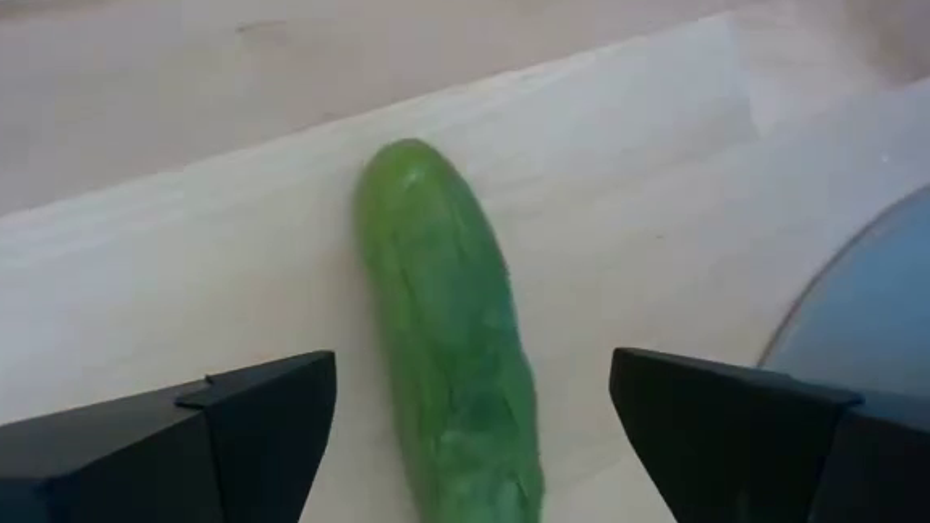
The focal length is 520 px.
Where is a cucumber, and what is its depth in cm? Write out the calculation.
Pixel: (448, 362)
Endpoints: (389, 372), (520, 345)
Size in pixels = sqrt((520 - 389)**2 + (372 - 345)**2) = 134 px
Physical size ~ 3.5 cm
Distance from the camera = focal length * physical size / size in pixels = 520 * 3.5 / 134 = 13.6 cm
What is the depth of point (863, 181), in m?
0.211
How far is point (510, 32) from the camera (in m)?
0.164
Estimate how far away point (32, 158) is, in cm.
13.2
